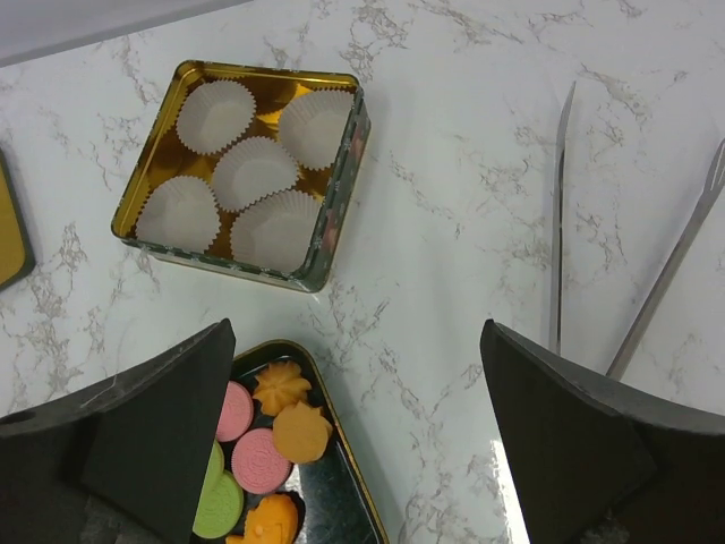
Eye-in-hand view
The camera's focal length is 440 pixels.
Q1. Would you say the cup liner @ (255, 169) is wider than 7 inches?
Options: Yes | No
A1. No

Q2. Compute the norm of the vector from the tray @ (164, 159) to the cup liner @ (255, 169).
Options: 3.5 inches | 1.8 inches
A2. 3.5 inches

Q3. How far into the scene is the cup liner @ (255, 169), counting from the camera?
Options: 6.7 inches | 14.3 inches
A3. 14.3 inches

